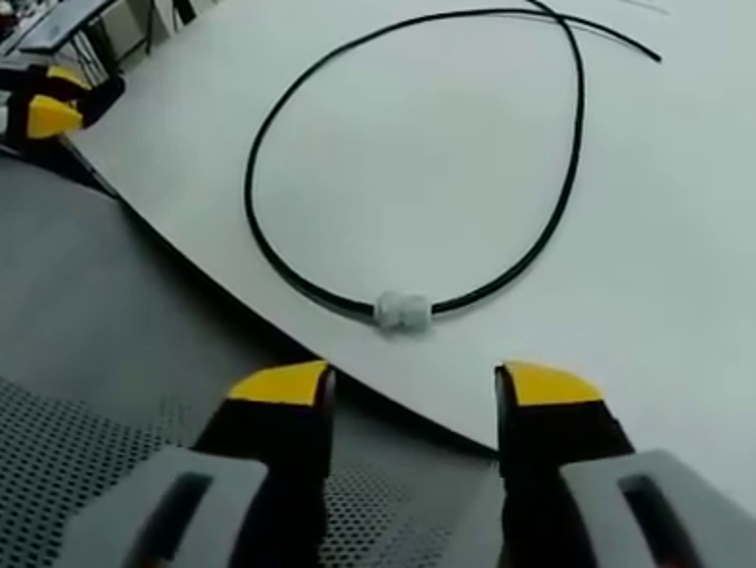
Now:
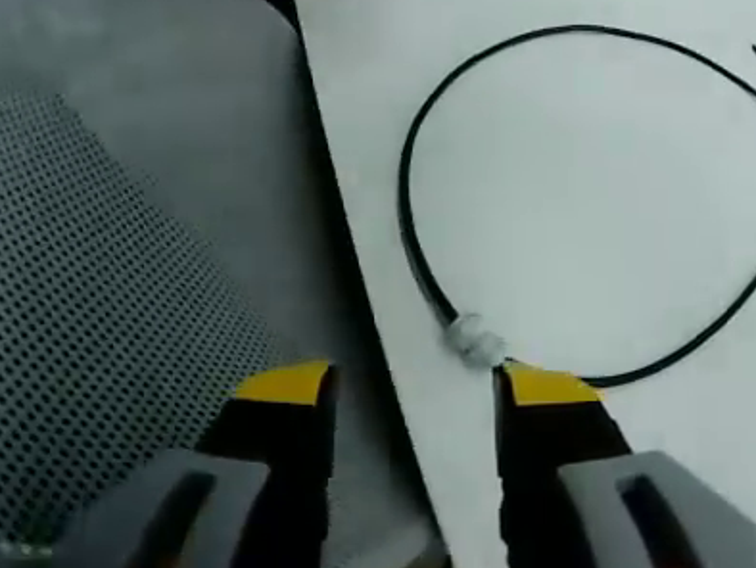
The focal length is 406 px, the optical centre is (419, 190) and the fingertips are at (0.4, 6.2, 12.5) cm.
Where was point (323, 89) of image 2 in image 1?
[157, 221]
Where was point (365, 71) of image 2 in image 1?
[184, 190]
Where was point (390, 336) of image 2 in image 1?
[336, 356]
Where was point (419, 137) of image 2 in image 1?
[255, 203]
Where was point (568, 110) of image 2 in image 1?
[358, 115]
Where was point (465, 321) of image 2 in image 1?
[381, 303]
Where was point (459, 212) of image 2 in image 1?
[319, 238]
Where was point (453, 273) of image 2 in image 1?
[345, 278]
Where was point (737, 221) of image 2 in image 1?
[534, 107]
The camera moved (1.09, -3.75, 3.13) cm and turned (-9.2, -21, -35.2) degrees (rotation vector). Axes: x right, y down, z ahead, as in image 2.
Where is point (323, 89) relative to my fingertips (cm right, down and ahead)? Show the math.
Match in image 1: (157, 221)
Lens distortion: too large to triangulate
Depth by eye ≈ 31.7 cm
Right of the camera ≈ -7.8 cm
Down from the camera ≈ -8.3 cm
Offset = (right, down, depth) − fingertips = (-7.8, -8.3, 31.7) − (0.4, 6.2, 12.5) = (-8.2, -14.5, 19.2) cm
Would closing now pinch that exact spot? no
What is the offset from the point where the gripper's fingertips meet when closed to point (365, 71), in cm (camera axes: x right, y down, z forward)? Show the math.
Match in image 1: (184, 190)
Lens distortion: too large to triangulate
Depth by eye ≈ 32.6 cm
Right of the camera ≈ -4.5 cm
Down from the camera ≈ -9.9 cm
Offset = (right, down, depth) − fingertips = (-4.5, -9.9, 32.6) − (0.4, 6.2, 12.5) = (-4.9, -16.1, 20.1) cm
Would closing now pinch that exact spot? no
